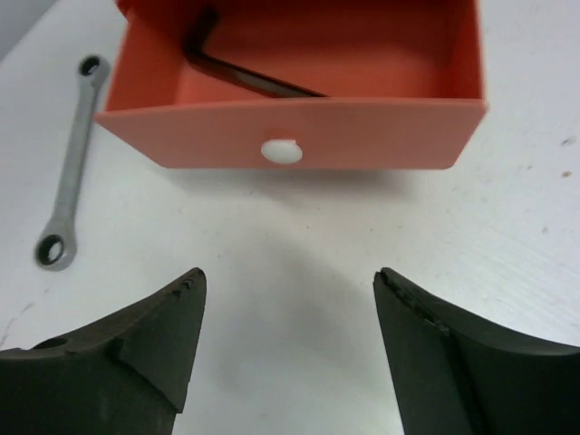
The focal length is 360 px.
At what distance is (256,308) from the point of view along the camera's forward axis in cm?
27.4

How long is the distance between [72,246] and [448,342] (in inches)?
13.20

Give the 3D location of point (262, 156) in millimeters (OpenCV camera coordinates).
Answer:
(-18, -37, 205)

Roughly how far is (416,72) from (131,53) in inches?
6.67

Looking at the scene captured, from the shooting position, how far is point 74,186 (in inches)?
13.23

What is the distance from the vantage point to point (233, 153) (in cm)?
20.6

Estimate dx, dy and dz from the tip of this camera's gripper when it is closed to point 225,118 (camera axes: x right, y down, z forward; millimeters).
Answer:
(-31, -72, 22)

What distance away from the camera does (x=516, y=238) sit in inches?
9.97

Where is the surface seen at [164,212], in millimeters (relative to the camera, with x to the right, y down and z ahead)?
(-115, -7, 316)

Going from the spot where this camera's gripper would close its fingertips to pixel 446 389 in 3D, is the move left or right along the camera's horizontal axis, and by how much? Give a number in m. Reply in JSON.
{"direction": "right", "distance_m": 0.037}

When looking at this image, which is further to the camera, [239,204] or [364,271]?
[239,204]

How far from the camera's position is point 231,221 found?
30.0 cm

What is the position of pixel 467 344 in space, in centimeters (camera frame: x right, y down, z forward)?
(3.5, 2.5, 7.2)

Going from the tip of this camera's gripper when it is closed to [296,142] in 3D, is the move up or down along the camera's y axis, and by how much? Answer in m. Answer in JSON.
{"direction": "up", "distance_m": 0.063}

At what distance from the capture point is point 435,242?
0.863 feet

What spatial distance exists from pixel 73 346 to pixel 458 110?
6.02 inches

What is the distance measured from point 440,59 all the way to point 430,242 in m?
0.125

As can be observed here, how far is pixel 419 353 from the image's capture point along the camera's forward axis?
0.098m

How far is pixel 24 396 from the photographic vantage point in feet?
0.169

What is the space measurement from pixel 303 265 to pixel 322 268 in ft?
0.050

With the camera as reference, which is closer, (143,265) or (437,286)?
(437,286)

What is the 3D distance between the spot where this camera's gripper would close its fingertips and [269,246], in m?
0.140

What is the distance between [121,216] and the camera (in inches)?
12.72

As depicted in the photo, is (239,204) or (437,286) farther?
(239,204)

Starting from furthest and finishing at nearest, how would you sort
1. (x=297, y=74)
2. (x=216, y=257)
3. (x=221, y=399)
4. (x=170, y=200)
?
(x=170, y=200)
(x=216, y=257)
(x=221, y=399)
(x=297, y=74)

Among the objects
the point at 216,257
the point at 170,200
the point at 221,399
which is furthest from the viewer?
the point at 170,200
